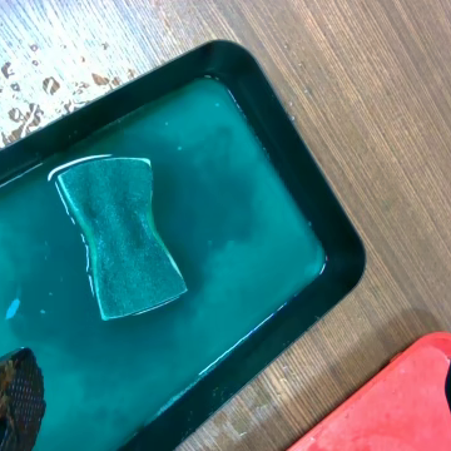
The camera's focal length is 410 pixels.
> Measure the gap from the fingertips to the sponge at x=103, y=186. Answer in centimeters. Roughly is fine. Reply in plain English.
That's about 17 cm.
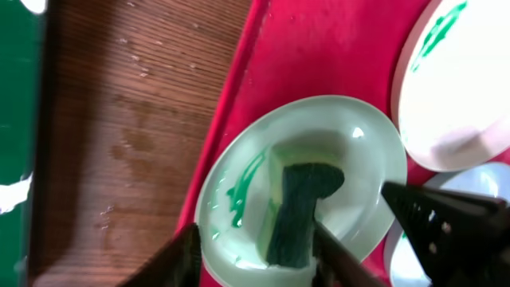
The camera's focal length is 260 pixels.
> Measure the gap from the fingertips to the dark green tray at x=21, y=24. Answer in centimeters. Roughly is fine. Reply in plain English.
That's about 16 cm.
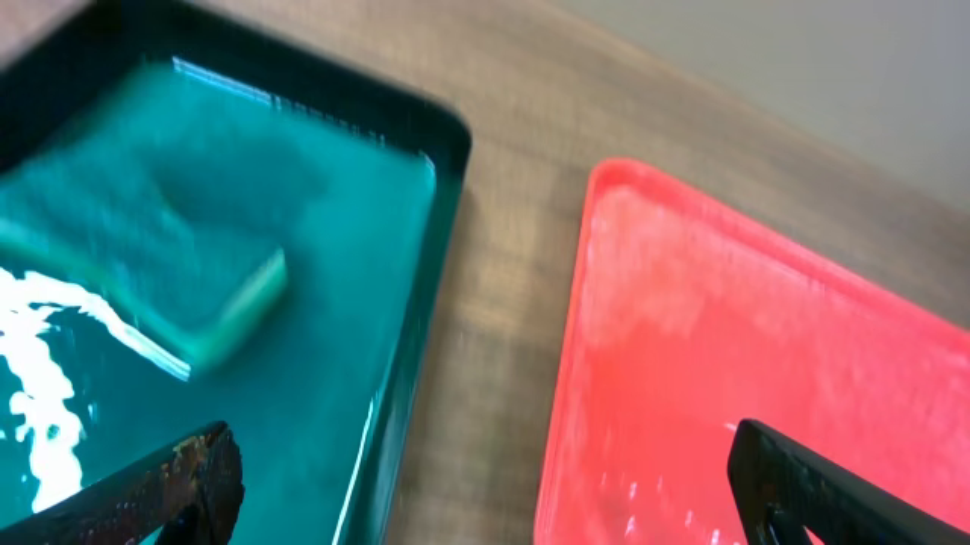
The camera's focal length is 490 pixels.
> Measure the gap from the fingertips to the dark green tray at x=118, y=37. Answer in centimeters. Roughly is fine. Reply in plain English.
That's about 28 cm.
